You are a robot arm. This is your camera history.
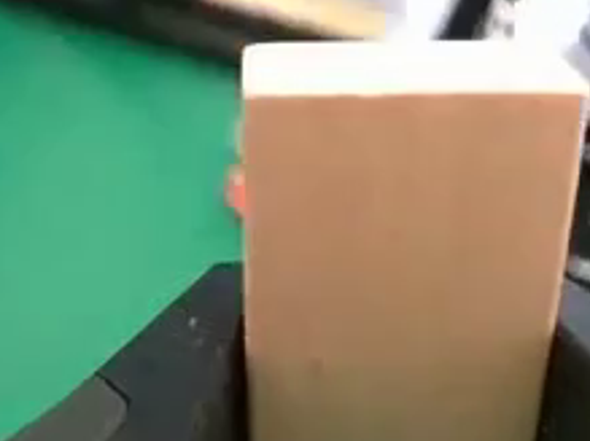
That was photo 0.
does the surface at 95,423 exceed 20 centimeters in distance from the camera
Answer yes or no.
No
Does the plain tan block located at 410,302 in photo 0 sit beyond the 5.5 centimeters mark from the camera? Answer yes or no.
Yes
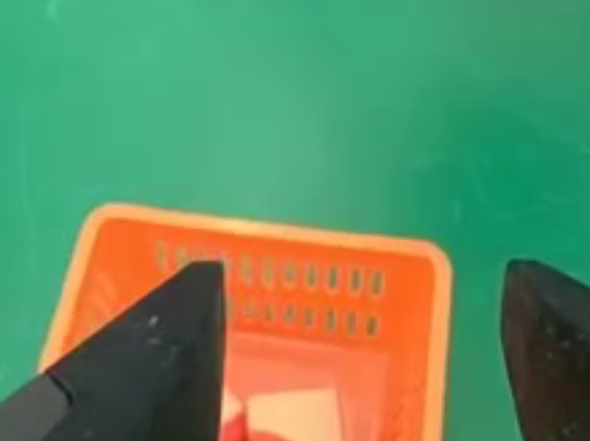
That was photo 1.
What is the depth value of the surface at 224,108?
From the lens, the surface at 224,108 is about 36 centimeters away.
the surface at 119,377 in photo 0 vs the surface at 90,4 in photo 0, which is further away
Of the surface at 119,377 in photo 0 and the surface at 90,4 in photo 0, the camera is farther from the surface at 90,4 in photo 0.
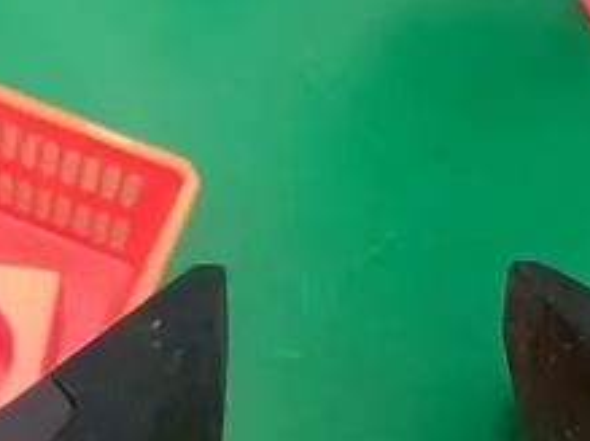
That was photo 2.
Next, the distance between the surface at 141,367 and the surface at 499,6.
Straight-line distance, the surface at 141,367 to the surface at 499,6: 38 centimeters.
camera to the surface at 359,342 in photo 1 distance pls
From the lens, the surface at 359,342 in photo 1 is about 30 centimeters away.
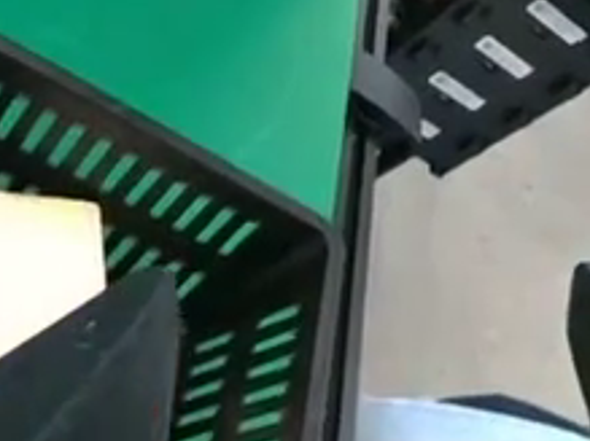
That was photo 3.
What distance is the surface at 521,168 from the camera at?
The range from the camera to the surface at 521,168 is 197 centimeters.
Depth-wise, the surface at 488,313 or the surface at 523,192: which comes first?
Measured from the camera, the closer of the surface at 488,313 and the surface at 523,192 is the surface at 488,313.
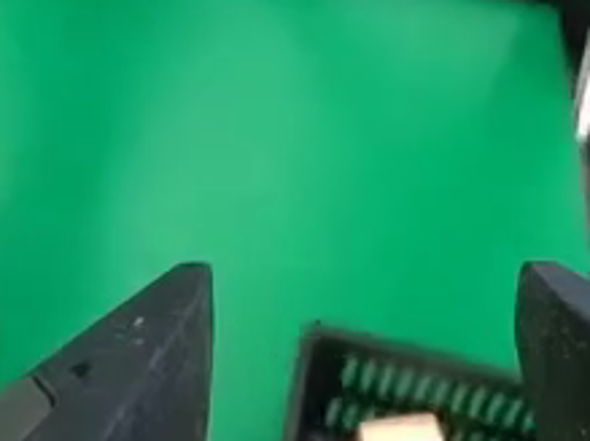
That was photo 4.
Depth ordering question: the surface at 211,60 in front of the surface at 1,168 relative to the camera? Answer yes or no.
No
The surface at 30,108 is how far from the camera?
The camera is separated from the surface at 30,108 by 42 centimeters.
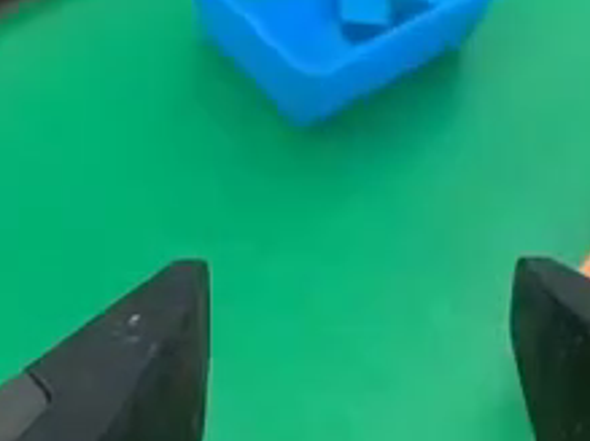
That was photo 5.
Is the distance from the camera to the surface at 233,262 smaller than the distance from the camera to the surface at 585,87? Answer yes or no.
Yes
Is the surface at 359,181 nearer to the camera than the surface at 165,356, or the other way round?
Of the two, the surface at 165,356 and the surface at 359,181, the one nearest the camera is the surface at 165,356.
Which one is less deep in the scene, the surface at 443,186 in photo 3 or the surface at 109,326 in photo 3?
Of the surface at 443,186 in photo 3 and the surface at 109,326 in photo 3, the lower depth value goes to the surface at 109,326 in photo 3.
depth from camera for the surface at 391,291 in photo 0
The photo places the surface at 391,291 in photo 0 at a depth of 8 centimeters.
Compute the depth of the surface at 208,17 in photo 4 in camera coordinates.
The estimated depth of the surface at 208,17 in photo 4 from the camera is 49 centimeters.
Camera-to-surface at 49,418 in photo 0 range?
The surface at 49,418 in photo 0 lies at roughly 7 centimeters from the camera.
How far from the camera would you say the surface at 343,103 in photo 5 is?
The camera sees the surface at 343,103 in photo 5 at a depth of 45 centimeters.
